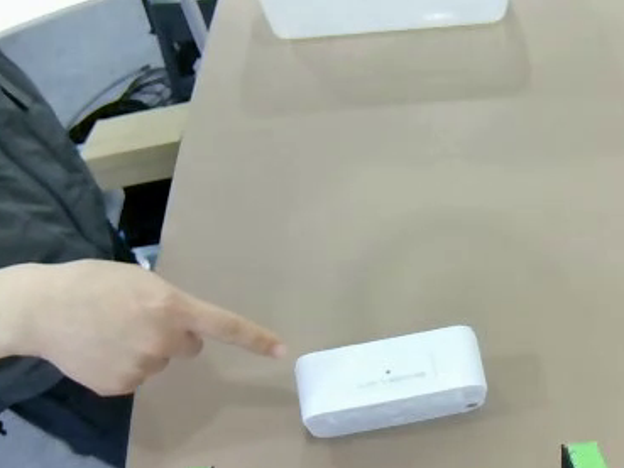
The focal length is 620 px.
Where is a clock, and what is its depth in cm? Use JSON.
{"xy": [393, 379], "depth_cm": 42.6}
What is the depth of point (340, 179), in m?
0.61
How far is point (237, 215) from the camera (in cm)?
59.7
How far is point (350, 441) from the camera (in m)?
0.48
